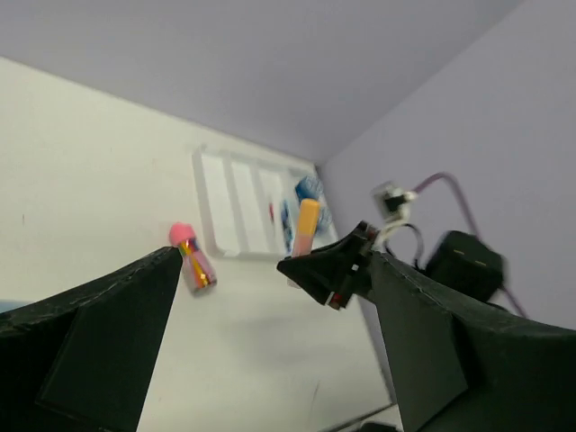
I'd like the distance from the camera to the point at (507, 195). Round it.
Answer:
73 cm
For my depth test, please say which of the point at (76, 35) and the point at (510, 52) is the farther object.
Answer:
the point at (510, 52)
Taking the point at (312, 202) as the reference, how far behind it is the point at (168, 385) in depth? Round it.
Answer:
7 cm
Find the distance between the point at (168, 385) and the point at (507, 195). Round it.
Answer:
73 cm
What's the range from the camera to the point at (36, 52)? Round it.
Answer:
61 cm
Along the viewing direction, how far away is the point at (184, 350)? Round it.
Answer:
56 cm
